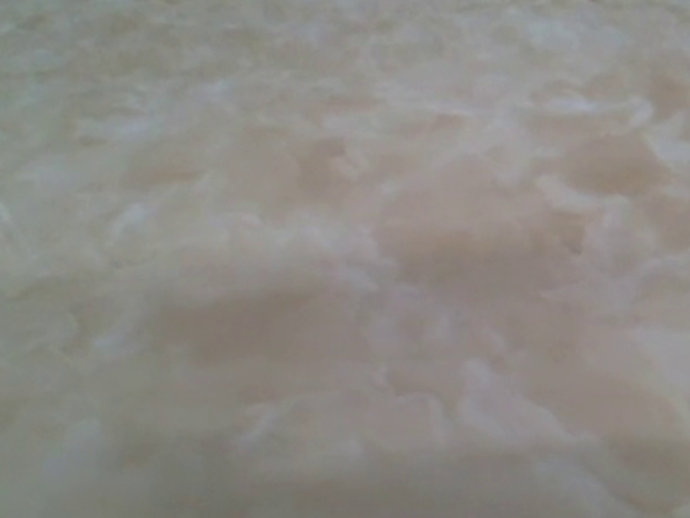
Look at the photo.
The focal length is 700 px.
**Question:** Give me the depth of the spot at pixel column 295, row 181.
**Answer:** ~10.6 inches

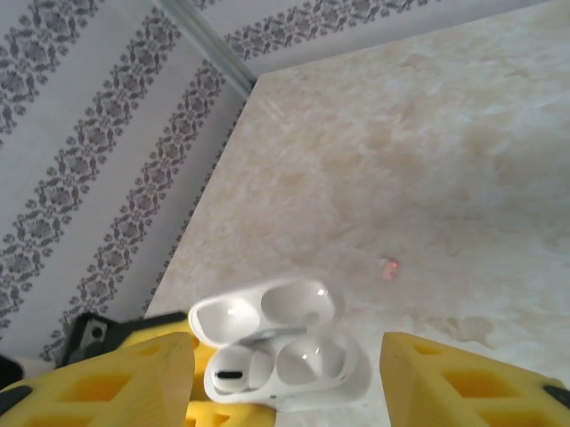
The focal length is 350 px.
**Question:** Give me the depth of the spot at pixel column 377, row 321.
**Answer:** ~15.1 inches

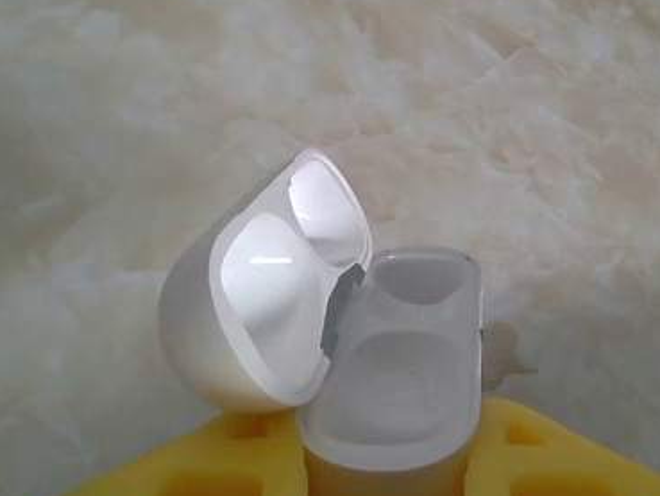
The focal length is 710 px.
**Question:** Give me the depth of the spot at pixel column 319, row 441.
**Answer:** ~3.1 inches

